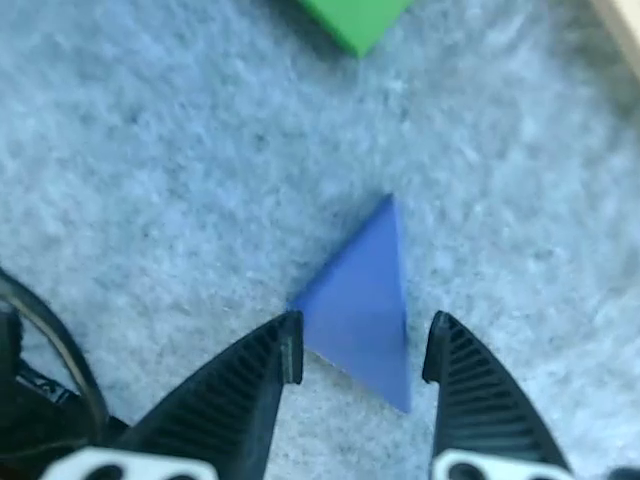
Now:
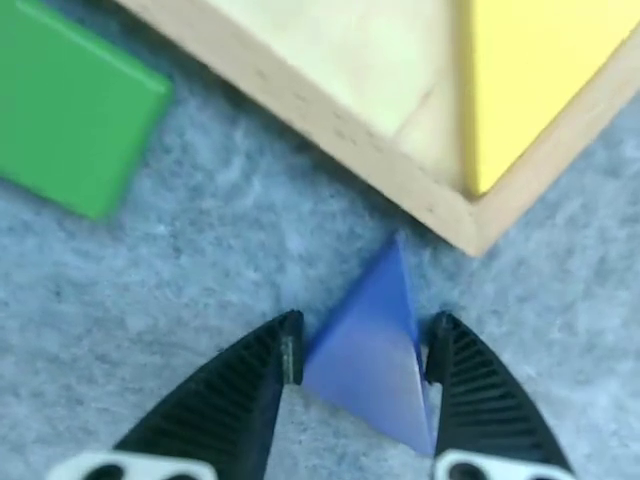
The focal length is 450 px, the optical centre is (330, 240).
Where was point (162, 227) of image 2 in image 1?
[399, 83]
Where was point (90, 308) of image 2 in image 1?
[289, 163]
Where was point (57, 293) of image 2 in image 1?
[261, 139]
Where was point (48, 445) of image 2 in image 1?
[179, 315]
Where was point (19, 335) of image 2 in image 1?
[201, 180]
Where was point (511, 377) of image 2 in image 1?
on the gripper
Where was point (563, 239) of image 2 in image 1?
out of view
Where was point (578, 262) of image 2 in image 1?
out of view
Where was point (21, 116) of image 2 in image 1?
out of view
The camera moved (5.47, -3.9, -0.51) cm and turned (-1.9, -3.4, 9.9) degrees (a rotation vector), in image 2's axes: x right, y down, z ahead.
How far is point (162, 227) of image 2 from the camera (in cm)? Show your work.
Match in image 1: (399, 83)
Lens distortion: small
Corrected for the turn = (399, 83) rotated by (1.9, 3.4, -9.9) degrees = (397, 52)
Parallax in x = 397 - 162 = 235 px
Pixels from centre = 397 - 330 = 67 px
Depth = (focal length × move right - pixels from centre × move ahead) / parallax = (450 × 5.47 - 67 × (-0.51)) / 235 = (2461.5 - (-34.17)) / 235 = 2495.67 / 235 = 10.6 cm
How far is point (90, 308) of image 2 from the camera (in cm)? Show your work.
Match in image 1: (289, 163)
Lens distortion: small
Corrected for the turn = (289, 163) rotated by (1.9, 3.4, -9.9) degrees = (302, 154)
Parallax in x = 302 - 90 = 212 px
Pixels from centre = 302 - 330 = -28 px
Depth = (focal length × move right - pixels from centre × move ahead) / parallax = (450 × 5.47 - (-28) × (-0.51)) / 212 = (2461.5 - 14.28) / 212 = 2447.22 / 212 = 11.5 cm
